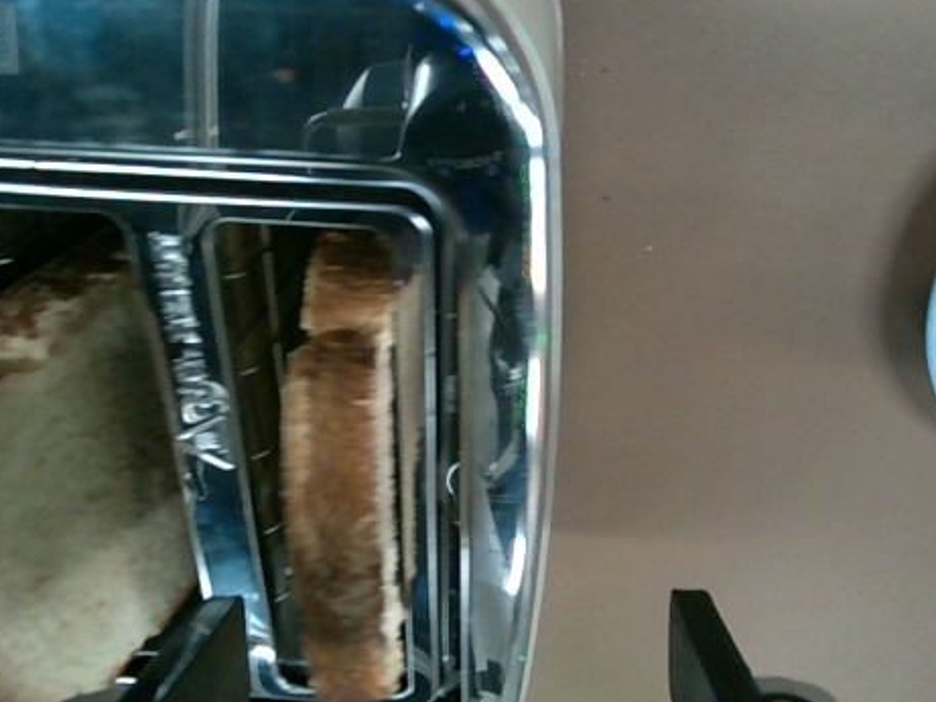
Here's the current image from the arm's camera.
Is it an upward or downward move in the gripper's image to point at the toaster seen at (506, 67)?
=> up
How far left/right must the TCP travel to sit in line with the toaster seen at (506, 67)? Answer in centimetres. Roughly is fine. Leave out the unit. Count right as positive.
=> 1
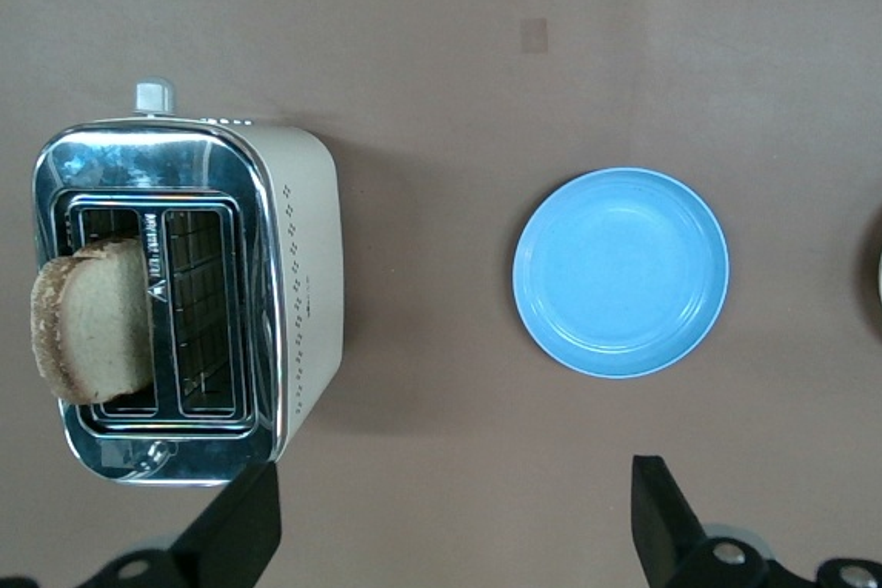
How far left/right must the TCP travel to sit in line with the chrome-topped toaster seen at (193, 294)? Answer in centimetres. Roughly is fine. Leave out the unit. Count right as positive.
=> -20
